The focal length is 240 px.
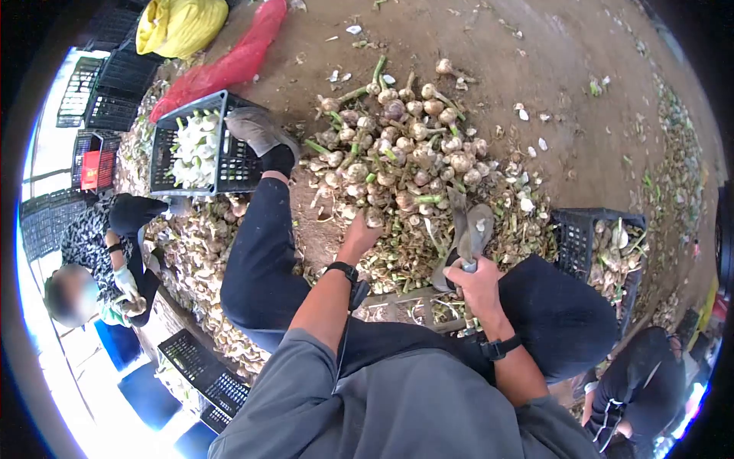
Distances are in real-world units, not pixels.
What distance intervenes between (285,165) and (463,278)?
529 mm

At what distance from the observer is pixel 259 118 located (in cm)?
50.7

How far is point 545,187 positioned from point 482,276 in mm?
508

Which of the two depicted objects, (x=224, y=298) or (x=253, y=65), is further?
(x=253, y=65)

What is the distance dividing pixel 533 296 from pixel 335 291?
1.222 feet

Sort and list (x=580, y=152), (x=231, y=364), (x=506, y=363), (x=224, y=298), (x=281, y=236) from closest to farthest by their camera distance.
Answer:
1. (x=506, y=363)
2. (x=224, y=298)
3. (x=281, y=236)
4. (x=580, y=152)
5. (x=231, y=364)

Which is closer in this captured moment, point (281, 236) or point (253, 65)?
point (281, 236)

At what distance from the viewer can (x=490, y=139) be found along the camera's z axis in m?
0.603

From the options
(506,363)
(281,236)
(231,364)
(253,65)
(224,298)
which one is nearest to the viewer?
(506,363)

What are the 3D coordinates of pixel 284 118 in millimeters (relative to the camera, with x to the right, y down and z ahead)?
(-312, -412, 679)

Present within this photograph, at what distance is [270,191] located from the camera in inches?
20.41

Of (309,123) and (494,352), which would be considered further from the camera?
(309,123)

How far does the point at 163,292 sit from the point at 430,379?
1499 millimetres

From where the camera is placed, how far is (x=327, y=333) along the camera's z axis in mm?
337

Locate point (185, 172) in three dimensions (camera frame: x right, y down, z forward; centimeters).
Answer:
(-68.3, -24.2, 60.5)

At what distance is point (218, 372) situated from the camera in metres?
0.839

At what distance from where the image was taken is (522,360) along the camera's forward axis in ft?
0.972

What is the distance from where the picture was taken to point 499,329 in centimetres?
32.4

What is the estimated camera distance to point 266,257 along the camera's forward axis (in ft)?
1.444

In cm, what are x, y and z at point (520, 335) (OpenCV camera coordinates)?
(24.7, 16.4, 32.7)

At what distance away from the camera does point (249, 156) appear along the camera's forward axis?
63.1cm

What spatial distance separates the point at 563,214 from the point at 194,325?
167.0 cm

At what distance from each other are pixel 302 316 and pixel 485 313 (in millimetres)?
291
